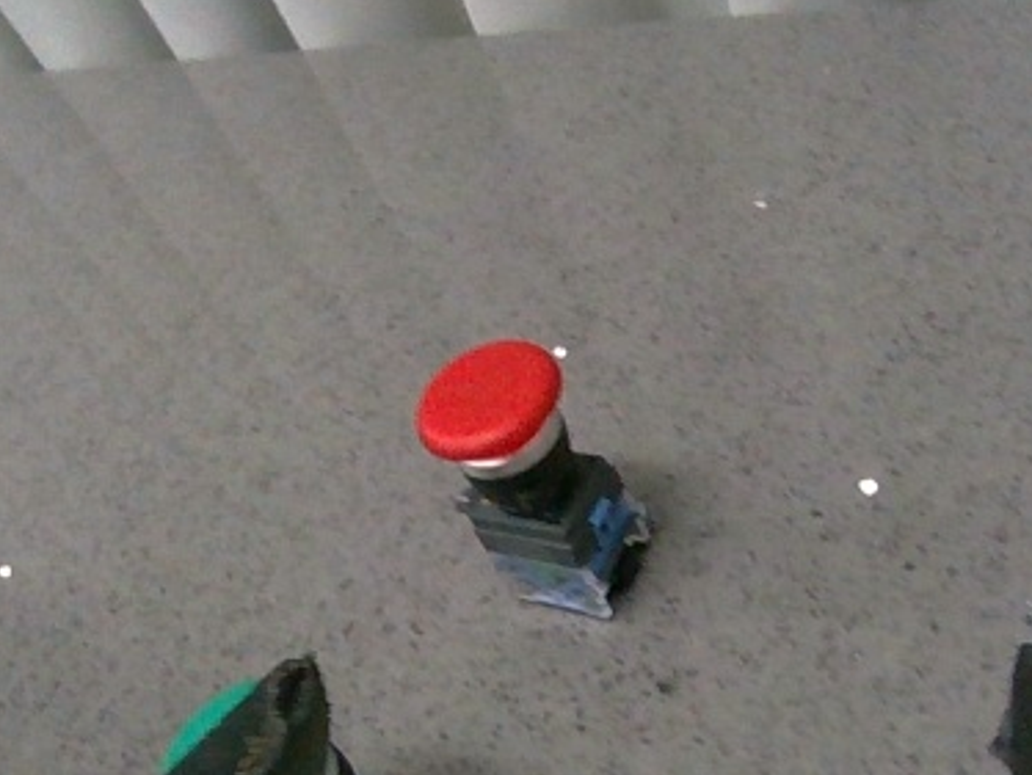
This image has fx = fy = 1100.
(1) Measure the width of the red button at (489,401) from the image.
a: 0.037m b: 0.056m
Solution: a
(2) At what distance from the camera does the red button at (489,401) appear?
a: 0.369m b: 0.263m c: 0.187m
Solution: b
